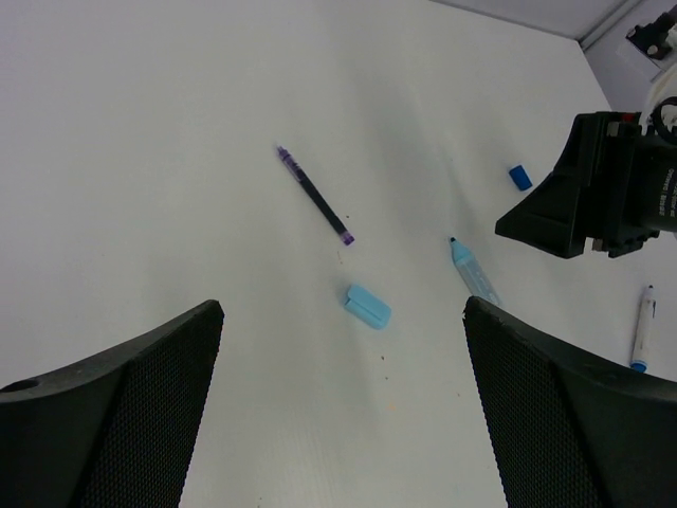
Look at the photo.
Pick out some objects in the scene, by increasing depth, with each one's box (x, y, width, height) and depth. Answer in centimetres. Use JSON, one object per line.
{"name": "light blue marker cap", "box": [344, 285, 47, 44], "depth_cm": 35.7}
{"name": "black and purple pen", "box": [276, 145, 78, 101], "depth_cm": 39.7}
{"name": "light blue marker", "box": [451, 237, 51, 70], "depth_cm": 42.6}
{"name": "white and blue marker", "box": [630, 286, 26, 87], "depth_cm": 53.1}

